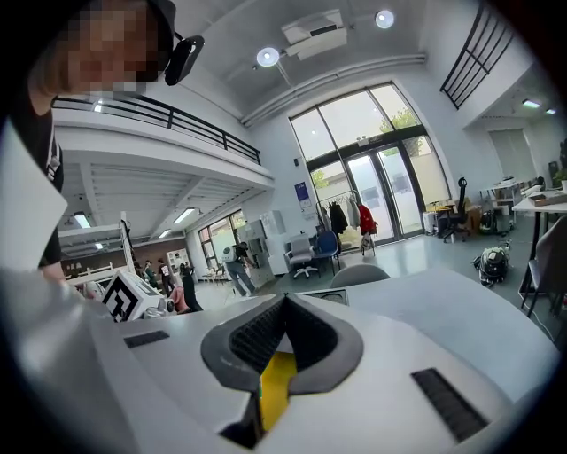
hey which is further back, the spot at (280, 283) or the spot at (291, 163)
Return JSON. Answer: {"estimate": "spot at (291, 163)"}
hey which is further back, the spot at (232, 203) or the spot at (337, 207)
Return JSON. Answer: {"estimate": "spot at (232, 203)"}
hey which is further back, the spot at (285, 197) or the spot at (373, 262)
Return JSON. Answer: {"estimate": "spot at (285, 197)"}
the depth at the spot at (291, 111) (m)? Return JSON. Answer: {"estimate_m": 3.37}
